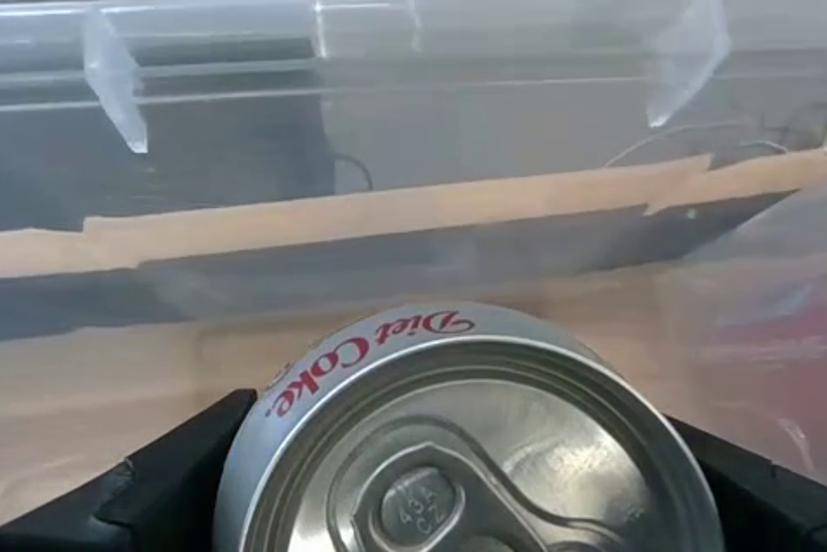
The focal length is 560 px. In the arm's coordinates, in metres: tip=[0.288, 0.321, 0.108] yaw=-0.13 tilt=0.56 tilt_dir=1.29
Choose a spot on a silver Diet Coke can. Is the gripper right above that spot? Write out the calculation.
Silver Diet Coke can: at (472, 469)
Where the gripper would land: (433, 416)
Gap right in the picture: about -0.001 m
Gap up in the picture: about -0.008 m
Picture right, in the arm's axes = (cos(yaw), sin(yaw)) = (cos(-0.13), sin(-0.13)) = (0.992, -0.130)
Picture up, in the arm's axes = (-sin(yaw), cos(yaw)) = (0.130, 0.992)
Move = gap right * picture right + gap up * picture up = -0.001 * (0.992, -0.130) + (-0.008) * (0.130, 0.992) = (-0.002, -0.008) m
Goal = tip + move = (0.288, 0.321) + (-0.002, -0.008) = (0.286, 0.313) m
Distance to move = sqrt((-0.002)^2 + (-0.008)^2) = 0.008 m
Lined up (within 0.02 m)? 0.008 < 0.02, so yes
